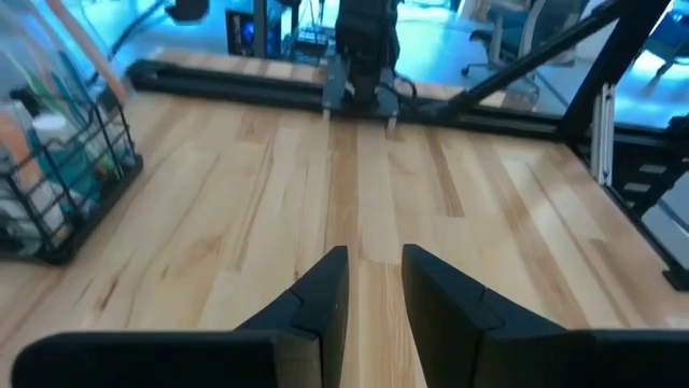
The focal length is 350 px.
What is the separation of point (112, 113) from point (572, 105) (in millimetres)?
649

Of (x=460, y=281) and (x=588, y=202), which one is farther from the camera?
(x=588, y=202)

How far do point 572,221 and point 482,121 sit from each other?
0.221 meters

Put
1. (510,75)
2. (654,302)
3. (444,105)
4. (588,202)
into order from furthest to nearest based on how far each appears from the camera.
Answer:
1. (444,105)
2. (510,75)
3. (588,202)
4. (654,302)

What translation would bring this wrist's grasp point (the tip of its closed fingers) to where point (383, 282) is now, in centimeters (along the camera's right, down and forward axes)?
(2.5, 6.2, 22.3)

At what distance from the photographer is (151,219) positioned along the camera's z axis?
13.98 inches

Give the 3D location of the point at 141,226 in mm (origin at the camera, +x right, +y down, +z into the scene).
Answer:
(-205, 30, 346)

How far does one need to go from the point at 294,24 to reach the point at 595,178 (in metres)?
2.824

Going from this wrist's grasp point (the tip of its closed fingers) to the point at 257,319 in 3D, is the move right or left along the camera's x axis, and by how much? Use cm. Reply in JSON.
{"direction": "left", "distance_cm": 2.6}

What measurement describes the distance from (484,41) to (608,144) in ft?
6.687

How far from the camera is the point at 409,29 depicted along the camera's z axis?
372.5 cm

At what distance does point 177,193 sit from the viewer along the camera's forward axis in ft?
1.274

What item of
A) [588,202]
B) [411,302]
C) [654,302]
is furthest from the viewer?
[588,202]

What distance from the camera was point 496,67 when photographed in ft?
6.927

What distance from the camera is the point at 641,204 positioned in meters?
0.657

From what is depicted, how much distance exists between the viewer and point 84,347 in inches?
1.36

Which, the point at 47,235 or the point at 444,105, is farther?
the point at 444,105

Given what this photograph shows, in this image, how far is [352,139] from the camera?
51.8 cm

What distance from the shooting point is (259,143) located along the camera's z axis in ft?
1.577

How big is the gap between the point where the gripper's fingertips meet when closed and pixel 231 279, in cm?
24.1

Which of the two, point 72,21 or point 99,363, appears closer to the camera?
point 99,363

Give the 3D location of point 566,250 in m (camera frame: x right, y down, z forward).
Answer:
(0.253, 0.061, 0.398)

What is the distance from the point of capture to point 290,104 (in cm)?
55.9

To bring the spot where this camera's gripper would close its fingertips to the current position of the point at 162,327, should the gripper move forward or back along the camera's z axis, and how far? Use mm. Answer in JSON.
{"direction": "forward", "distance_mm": 164}

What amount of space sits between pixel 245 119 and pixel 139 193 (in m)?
0.199

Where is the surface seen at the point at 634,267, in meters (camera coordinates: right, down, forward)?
(0.325, 0.080, 0.389)

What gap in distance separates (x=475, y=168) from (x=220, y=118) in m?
0.382
